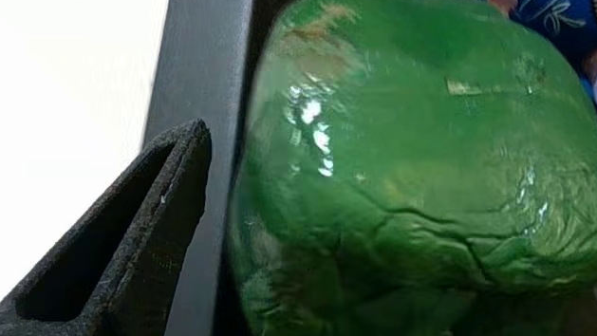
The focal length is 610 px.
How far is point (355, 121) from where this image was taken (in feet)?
0.36

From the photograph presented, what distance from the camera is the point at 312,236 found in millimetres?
107

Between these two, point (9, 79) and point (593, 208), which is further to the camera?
point (9, 79)

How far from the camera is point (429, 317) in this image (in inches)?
4.44

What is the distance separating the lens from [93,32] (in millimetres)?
222

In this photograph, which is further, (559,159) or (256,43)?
(256,43)

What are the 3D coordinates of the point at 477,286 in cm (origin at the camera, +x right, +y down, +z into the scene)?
(3.1, 2.1, 10.4)

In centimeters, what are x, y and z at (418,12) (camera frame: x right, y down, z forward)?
(2.6, -3.3, 12.9)

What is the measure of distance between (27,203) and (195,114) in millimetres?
70

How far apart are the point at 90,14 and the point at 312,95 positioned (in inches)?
5.46

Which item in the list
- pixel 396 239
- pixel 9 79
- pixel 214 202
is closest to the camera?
pixel 396 239

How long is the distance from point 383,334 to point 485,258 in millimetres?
29

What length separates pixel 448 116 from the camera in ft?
0.36

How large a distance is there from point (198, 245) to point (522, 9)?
0.10 meters

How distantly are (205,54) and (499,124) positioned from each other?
0.303ft

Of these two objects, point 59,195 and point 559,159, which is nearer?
point 559,159

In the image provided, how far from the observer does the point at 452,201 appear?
0.10 meters

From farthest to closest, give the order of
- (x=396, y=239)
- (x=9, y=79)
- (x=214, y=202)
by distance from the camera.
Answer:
(x=9, y=79) → (x=214, y=202) → (x=396, y=239)

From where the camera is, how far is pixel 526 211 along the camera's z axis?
102 millimetres

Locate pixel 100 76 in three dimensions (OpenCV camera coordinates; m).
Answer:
(-0.064, -0.031, 0.215)

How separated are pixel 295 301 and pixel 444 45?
0.06m

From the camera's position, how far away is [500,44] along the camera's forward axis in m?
0.12

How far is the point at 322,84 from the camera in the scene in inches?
4.52
